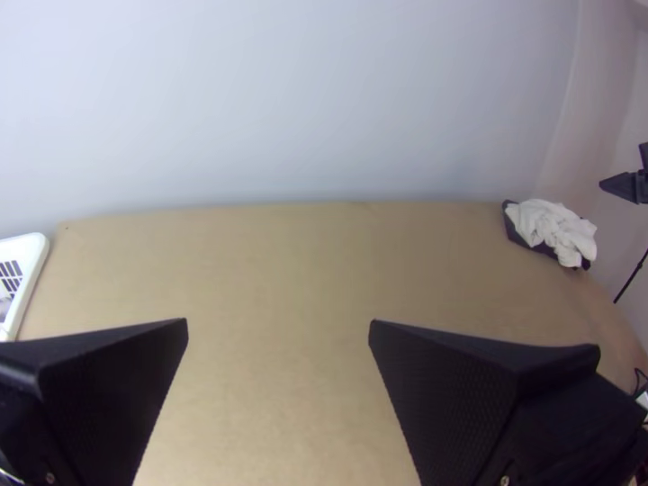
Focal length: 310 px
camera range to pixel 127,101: 45 cm.
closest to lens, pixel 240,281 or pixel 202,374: Pixel 202,374.
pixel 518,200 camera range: 106 cm.
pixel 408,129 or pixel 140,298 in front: Pixel 140,298.
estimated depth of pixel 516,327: 43 cm.
